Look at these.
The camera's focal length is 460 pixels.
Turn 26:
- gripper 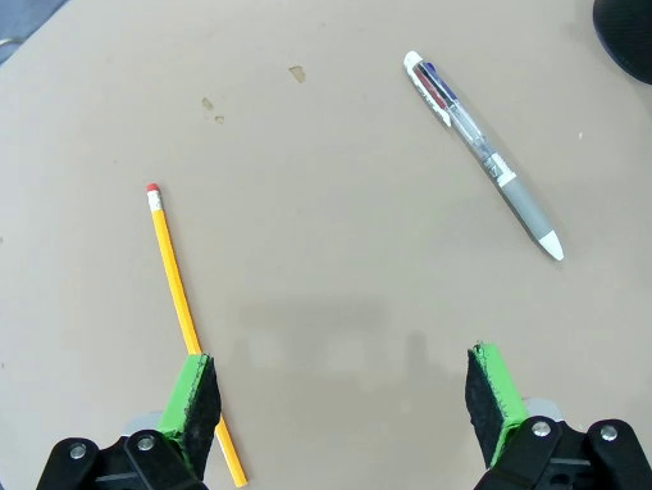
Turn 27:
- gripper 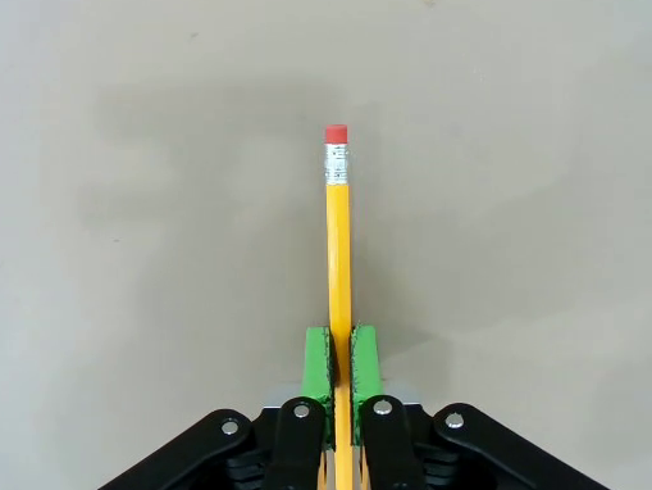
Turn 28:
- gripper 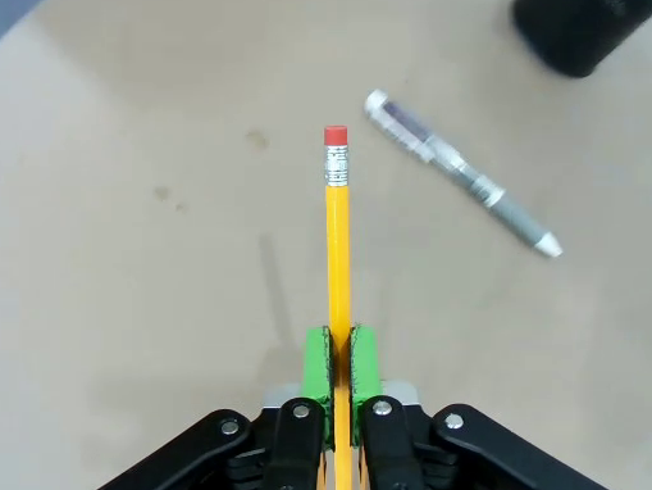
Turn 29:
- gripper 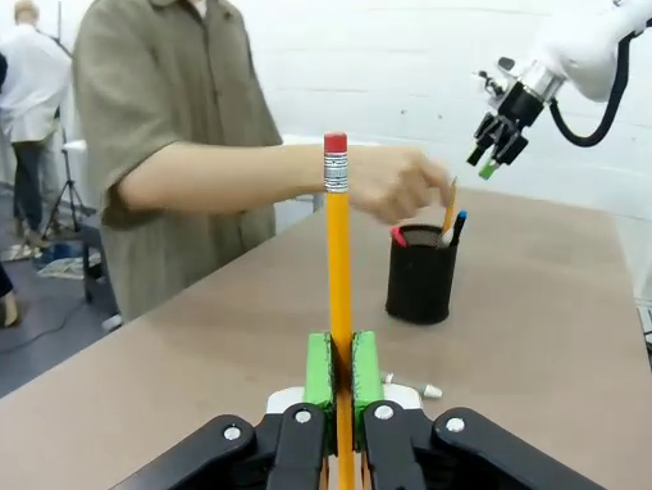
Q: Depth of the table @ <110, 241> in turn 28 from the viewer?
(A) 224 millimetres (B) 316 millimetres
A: (A) 224 millimetres
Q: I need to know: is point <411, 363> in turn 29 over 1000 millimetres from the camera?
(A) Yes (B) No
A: (B) No
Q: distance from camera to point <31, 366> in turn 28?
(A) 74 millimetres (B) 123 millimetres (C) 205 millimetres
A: (C) 205 millimetres
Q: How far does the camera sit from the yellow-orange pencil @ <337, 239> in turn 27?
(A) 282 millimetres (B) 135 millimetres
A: (B) 135 millimetres
